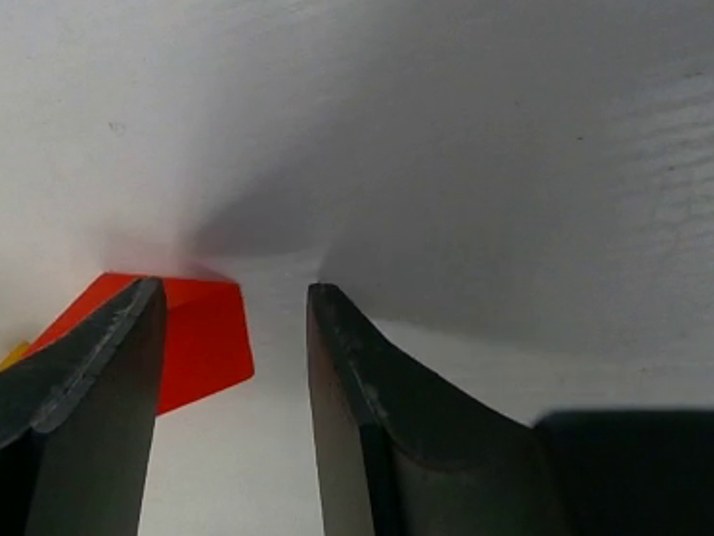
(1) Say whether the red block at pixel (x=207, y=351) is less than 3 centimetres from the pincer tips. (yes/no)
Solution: yes
